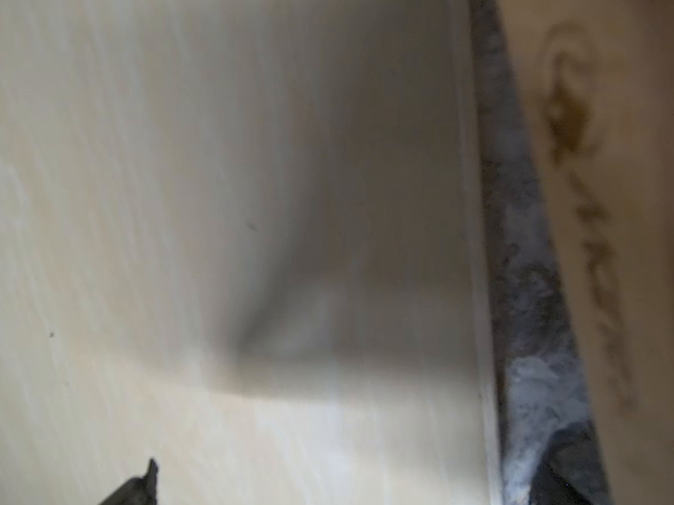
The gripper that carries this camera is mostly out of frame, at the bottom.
What left/right and up/down correction puts the board located at <148, 206> dead ahead of the jaws in centimetres? No need to be exact.

left 6, up 6

How far ahead of your fingertips is the board located at <148, 206>, counting only the way the gripper faces in centimetres? No need to be exact. Leave out the unit.

5

